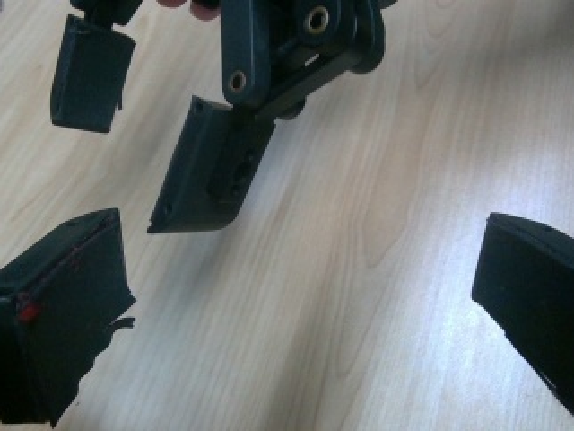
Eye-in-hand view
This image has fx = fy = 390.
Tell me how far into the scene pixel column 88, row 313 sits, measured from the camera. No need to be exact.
About 7 cm
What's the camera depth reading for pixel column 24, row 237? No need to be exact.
About 24 cm
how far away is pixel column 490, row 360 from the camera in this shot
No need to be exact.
About 19 cm
